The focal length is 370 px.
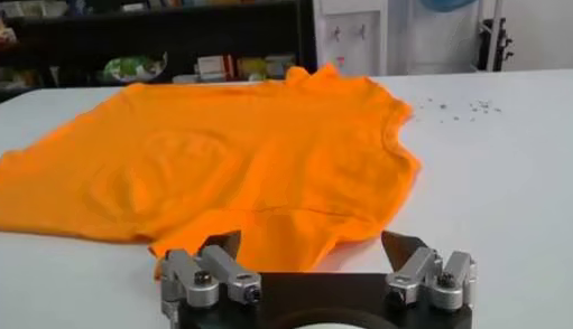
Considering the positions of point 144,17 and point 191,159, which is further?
point 144,17

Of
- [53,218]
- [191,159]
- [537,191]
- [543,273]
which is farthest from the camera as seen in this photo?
[191,159]

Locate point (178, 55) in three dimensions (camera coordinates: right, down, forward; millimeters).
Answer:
(-598, -607, 2055)

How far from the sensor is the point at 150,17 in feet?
6.482

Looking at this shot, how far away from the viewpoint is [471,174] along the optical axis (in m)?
0.383

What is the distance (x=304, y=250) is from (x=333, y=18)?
137.9 cm

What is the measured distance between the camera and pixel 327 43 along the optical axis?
1.547 metres

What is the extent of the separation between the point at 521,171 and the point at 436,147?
3.66 inches

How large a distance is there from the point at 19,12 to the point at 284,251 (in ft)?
8.161

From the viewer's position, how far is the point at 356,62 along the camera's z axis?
158.9cm

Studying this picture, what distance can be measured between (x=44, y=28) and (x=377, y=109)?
229.4cm

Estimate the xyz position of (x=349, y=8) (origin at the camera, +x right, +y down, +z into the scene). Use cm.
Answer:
(24.9, -62.1, 144.8)

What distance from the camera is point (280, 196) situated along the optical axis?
38.4cm

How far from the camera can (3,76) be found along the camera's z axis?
2253 mm

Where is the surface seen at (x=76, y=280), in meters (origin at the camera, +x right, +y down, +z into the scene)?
(-0.173, 0.096, 0.312)

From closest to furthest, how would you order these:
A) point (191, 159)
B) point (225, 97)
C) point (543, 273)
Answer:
point (543, 273) < point (191, 159) < point (225, 97)

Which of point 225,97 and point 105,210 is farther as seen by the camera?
point 225,97

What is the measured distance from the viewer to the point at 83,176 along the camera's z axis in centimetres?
46.0

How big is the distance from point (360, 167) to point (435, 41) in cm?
164.0

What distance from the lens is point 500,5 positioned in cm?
138.2

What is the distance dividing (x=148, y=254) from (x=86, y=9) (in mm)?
2036

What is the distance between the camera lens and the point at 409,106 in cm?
53.3

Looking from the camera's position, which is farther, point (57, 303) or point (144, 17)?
point (144, 17)
